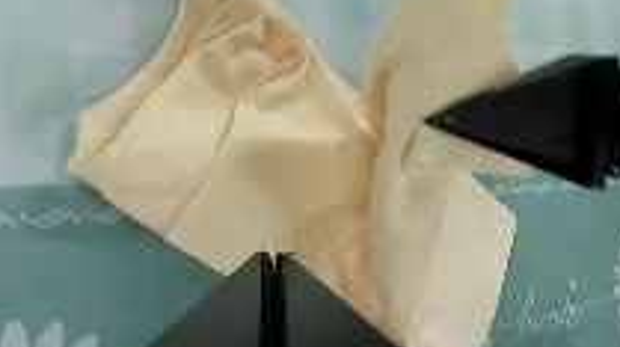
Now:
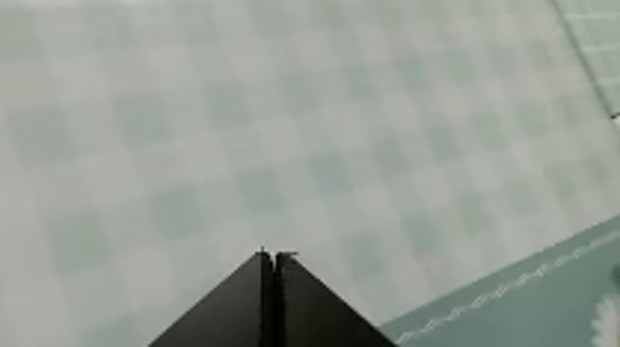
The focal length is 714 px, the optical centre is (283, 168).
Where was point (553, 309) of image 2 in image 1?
[585, 224]
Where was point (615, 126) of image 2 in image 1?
out of view
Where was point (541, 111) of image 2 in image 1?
[619, 35]
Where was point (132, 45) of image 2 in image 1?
out of view
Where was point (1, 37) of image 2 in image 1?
out of view
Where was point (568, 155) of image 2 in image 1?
out of view
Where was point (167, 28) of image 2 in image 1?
out of view
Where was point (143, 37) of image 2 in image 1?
out of view
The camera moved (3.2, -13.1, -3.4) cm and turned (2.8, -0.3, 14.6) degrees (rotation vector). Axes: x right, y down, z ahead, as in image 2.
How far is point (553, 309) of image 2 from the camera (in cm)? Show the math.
Same point in image 1: (585, 224)
Lens distortion: small
Without the rotation = (585, 224) rotated by (-2.8, 0.3, -14.6) degrees = (599, 180)
Disparity in y = 180 − 309 = -129 px
Pixels from centre = 180 − 168 = 12 px
Depth = (focal length × move down − pixels from centre × move ahead) ÷ disparity = (714 × (-13.1) − 12 × (-3.4)) ÷ (-129) = (-9353.4 − (-40.8)) ÷ (-129) = -9312.6 ÷ (-129) = 72.2 cm
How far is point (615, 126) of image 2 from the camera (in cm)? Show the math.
Same point in image 1: out of view, so can't triangulate
Estimated depth ≈ 90.4 cm
